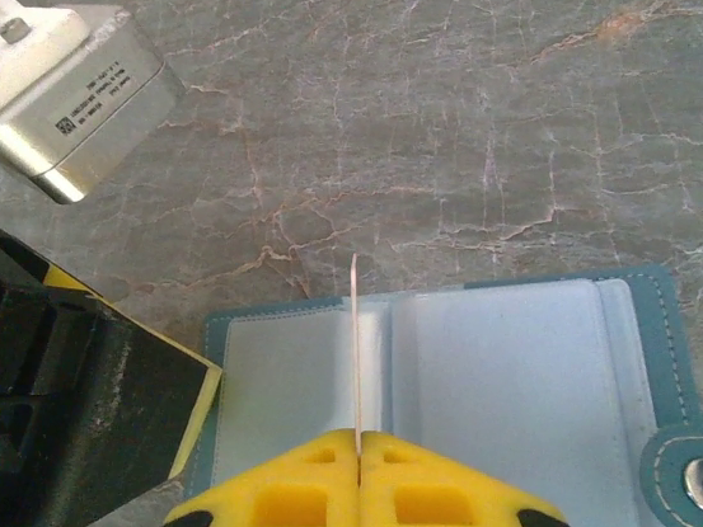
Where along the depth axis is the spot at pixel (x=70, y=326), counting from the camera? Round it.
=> Approx. 4 inches.
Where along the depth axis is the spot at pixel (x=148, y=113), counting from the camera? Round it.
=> Approx. 5 inches.
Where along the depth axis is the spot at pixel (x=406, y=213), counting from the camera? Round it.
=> Approx. 7 inches.
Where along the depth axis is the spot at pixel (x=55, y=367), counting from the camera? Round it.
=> Approx. 4 inches.
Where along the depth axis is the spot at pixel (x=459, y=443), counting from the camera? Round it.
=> Approx. 6 inches.
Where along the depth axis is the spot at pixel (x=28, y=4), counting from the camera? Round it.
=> Approx. 13 inches.
